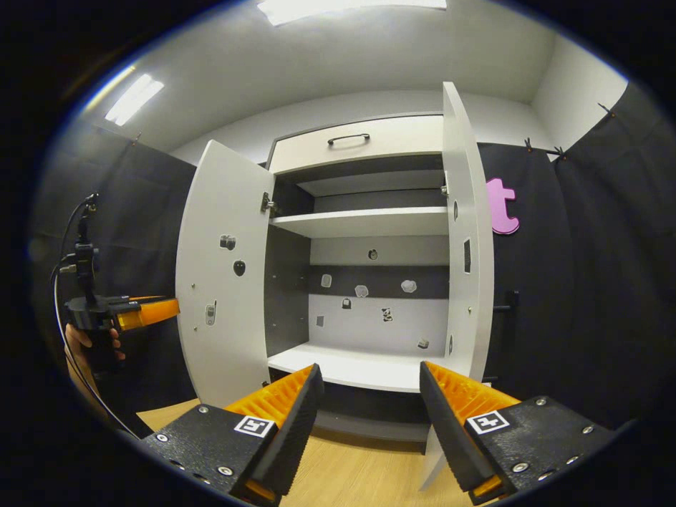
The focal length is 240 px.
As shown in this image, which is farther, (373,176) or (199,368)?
(373,176)

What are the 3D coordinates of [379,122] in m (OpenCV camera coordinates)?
(0.107, -0.433, 0.555)

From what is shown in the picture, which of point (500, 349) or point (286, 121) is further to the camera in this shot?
point (286, 121)

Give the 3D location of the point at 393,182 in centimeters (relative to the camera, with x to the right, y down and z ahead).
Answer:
(17.7, -26.6, 70.8)

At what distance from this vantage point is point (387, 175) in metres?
0.65

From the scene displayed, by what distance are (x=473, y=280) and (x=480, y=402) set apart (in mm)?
151

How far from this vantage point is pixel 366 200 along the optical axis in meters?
0.83

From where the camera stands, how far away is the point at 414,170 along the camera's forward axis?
23.35 inches

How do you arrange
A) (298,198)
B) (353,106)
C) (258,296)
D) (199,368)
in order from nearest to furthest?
(199,368) < (258,296) < (298,198) < (353,106)

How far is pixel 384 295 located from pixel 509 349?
0.61 m

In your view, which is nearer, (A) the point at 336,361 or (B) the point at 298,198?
(A) the point at 336,361

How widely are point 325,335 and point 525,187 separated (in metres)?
1.17

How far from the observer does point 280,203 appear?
27.54 inches

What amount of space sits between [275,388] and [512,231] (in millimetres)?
1041

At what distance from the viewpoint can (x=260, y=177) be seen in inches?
23.48

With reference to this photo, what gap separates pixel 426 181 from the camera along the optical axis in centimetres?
66.3

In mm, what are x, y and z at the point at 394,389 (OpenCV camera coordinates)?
(123, 367, 443)

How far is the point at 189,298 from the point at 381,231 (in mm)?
565

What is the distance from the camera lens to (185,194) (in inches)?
42.57

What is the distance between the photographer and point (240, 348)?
49.5 centimetres

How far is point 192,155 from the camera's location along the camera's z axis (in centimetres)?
240.0

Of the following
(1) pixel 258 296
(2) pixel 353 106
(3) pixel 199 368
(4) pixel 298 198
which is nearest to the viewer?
(3) pixel 199 368

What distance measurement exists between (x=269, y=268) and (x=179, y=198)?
904 millimetres
